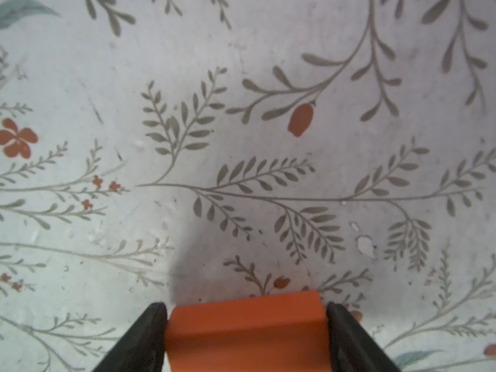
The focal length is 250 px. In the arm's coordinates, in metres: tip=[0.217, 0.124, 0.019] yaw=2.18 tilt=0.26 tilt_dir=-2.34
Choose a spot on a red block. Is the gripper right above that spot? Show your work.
Red block: at (246, 345)
Going straight down, the gripper lands at: (244, 318)
Offset right in the image ≈ 0.002 m
Offset up in the image ≈ -0.005 m
Image right, in the arm's axes = (cos(yaw), sin(yaw)) = (cos(2.18), sin(2.18)) = (-0.572, 0.820)
Image up, in the arm's axes = (-sin(yaw), cos(yaw)) = (-0.820, -0.572)
Move = offset right * image right + offset up * image up = 0.002 * (-0.572, 0.820) + (-0.005) * (-0.820, -0.572) = (0.003, 0.004) m
Target = tip + move = (0.217, 0.124) + (0.003, 0.004) = (0.220, 0.128) m
Distance to move = sqrt(0.003^2 + 0.004^2) = 0.005 m
Lined up (within 0.02 m)? 0.005 < 0.02, so yes
